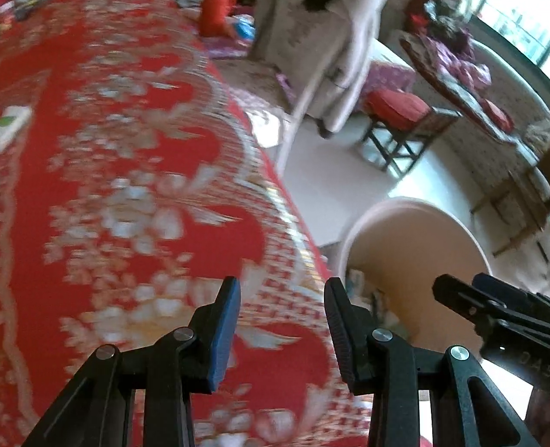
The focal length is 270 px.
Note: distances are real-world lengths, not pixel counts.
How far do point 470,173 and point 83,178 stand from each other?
2299 mm

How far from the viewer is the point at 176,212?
0.672ft

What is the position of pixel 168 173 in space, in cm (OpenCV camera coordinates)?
(-9.5, -4.4, 22.1)

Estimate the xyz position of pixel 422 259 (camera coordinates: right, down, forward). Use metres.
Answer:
(0.246, 0.061, 0.396)

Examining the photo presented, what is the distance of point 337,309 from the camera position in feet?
0.312

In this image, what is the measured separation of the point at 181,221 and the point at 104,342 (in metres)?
0.111

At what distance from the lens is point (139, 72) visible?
294 millimetres

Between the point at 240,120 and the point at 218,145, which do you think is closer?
the point at 218,145

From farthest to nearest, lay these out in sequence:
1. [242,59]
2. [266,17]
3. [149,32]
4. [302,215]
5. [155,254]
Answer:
[302,215] > [242,59] > [266,17] > [149,32] > [155,254]

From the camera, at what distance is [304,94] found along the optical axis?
2.339 ft

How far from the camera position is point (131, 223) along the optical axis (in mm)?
191

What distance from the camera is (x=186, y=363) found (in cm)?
6.9

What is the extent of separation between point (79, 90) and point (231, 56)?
852 mm

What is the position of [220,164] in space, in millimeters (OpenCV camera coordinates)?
(-50, -54, 238)

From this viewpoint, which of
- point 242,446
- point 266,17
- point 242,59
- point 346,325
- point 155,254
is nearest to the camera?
point 346,325

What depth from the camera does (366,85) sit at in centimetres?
139.9

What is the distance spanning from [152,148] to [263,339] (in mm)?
197

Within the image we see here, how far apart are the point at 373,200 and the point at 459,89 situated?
1.457 meters

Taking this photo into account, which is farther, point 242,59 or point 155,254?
point 242,59

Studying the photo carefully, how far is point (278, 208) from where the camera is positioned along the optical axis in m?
0.228

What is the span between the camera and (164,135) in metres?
0.243

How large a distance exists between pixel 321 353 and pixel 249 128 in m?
0.236
